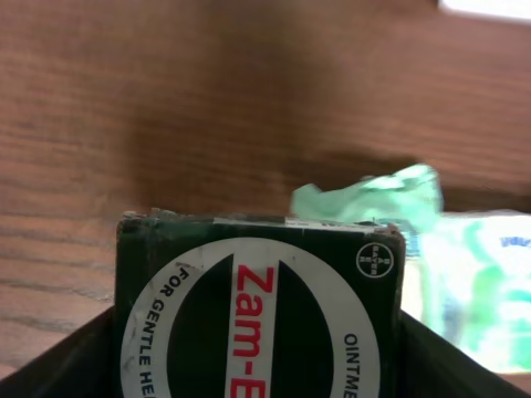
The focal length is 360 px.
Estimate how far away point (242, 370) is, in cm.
7.3
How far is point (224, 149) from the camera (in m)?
0.17
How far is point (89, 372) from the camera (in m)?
0.07
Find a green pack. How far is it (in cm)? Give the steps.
Pixel: (258, 314)
Edges: (116, 304), (399, 313)
Size in pixels = √((399 - 116)² + (313 - 304)²) = 283 px
True size ≈ 5.9 cm
Depth = focal length × true size / size in pixels = 360 × 5.9 / 283 = 7.5 cm
